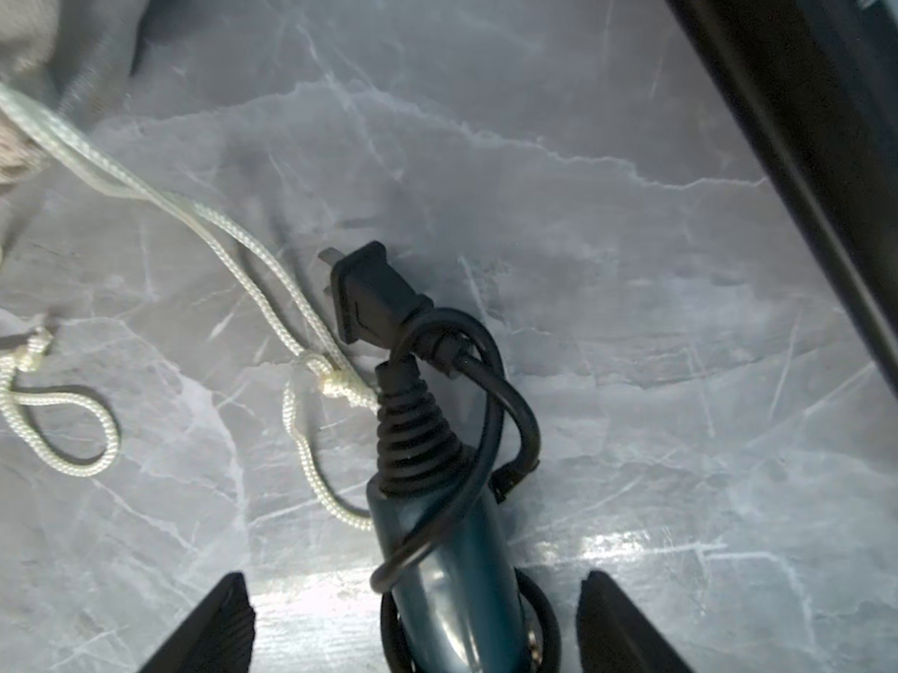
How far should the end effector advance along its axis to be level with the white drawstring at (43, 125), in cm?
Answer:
4 cm
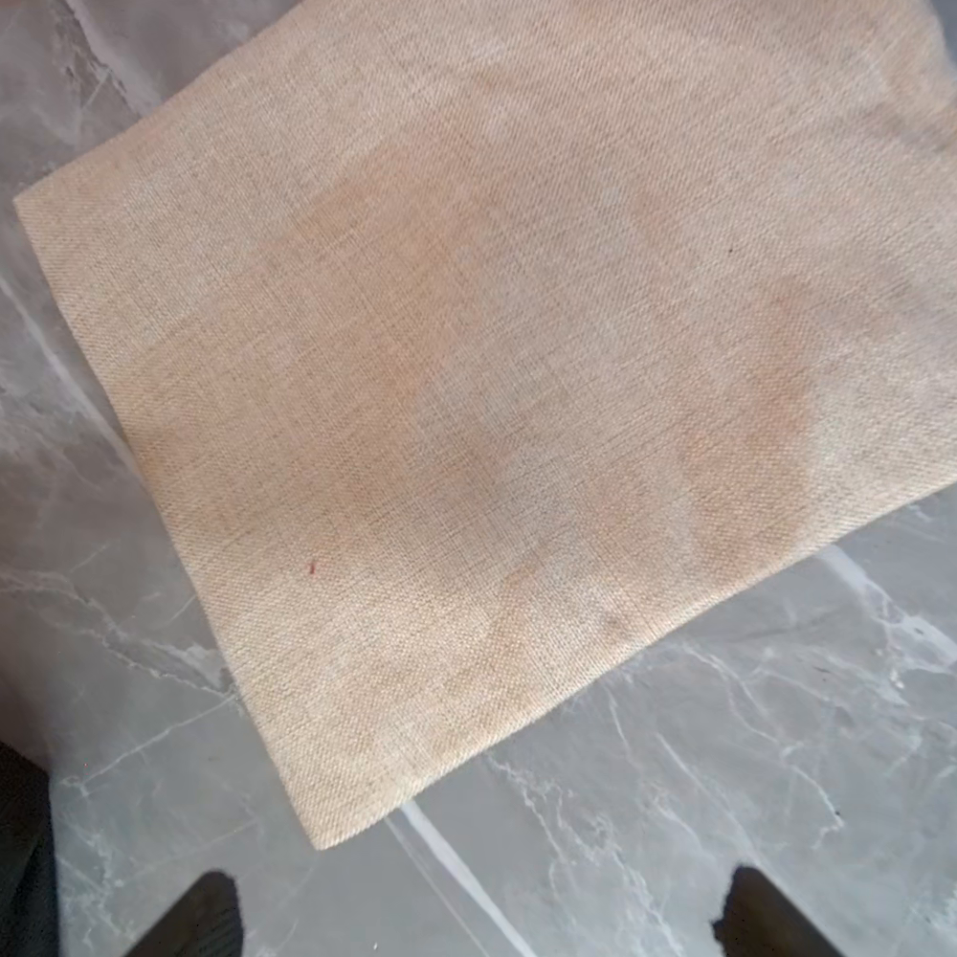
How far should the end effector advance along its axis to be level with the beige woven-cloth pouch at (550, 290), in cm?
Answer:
13 cm
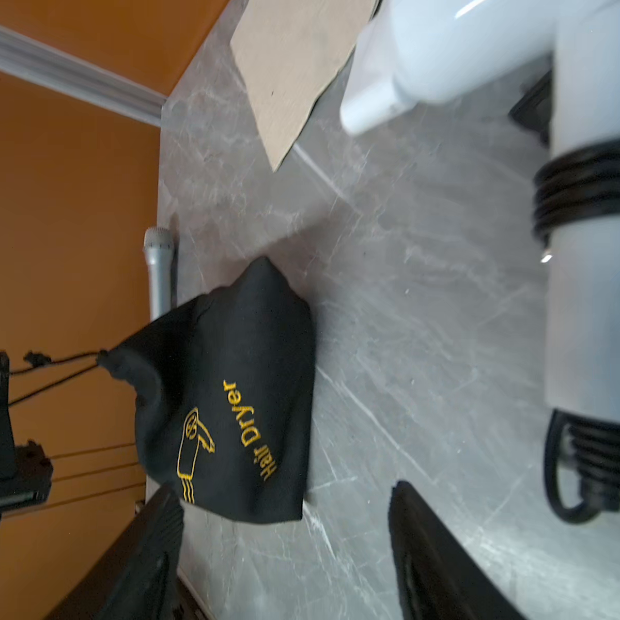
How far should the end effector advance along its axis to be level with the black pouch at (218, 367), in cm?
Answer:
15 cm
